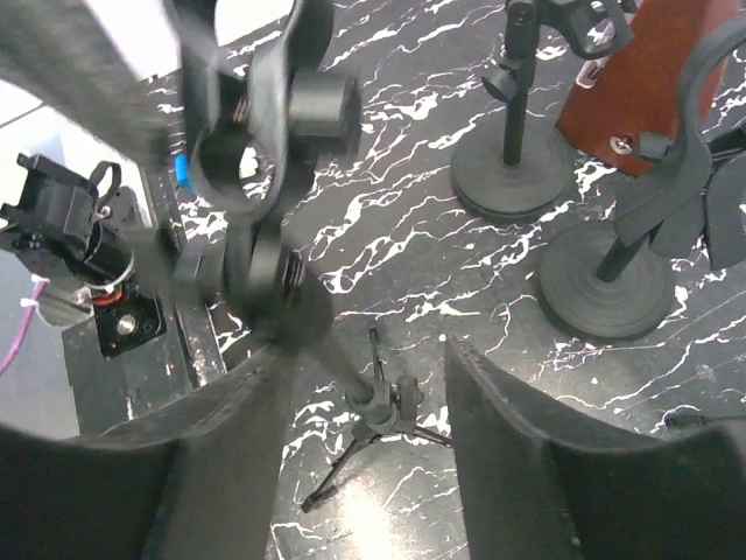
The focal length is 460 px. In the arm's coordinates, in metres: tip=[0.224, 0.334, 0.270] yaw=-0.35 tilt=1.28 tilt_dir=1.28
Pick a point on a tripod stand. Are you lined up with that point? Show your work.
Tripod stand: at (402, 396)
Going straight down, the gripper lands at: (429, 429)
Offset right in the picture ≈ -0.019 m
Offset up in the picture ≈ 0.024 m
Picture right, in the arm's axes = (cos(yaw), sin(yaw)) = (cos(-0.35), sin(-0.35)) = (0.939, -0.343)
Picture up, in the arm's axes = (-sin(yaw), cos(yaw)) = (0.343, 0.939)
Move = offset right · picture right + offset up · picture up = -0.019 · (0.939, -0.343) + 0.024 · (0.343, 0.939) = (-0.010, 0.029) m
New position = tip + move = (0.224, 0.334) + (-0.010, 0.029) = (0.214, 0.363) m
Distance to move = √((-0.010)² + 0.029²) = 0.031 m
Lined up (within 0.02 m)? 0.031 ≥ 0.02, so no
